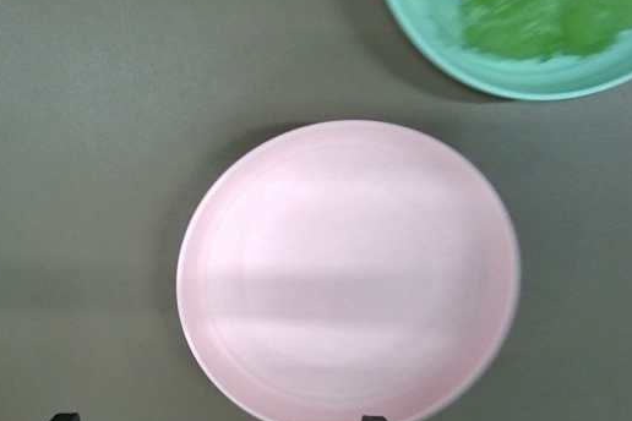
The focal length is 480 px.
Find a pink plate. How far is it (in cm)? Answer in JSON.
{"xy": [348, 277], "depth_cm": 30.4}
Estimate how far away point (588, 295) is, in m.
0.310
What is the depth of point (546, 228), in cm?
29.7
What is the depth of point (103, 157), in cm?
28.6
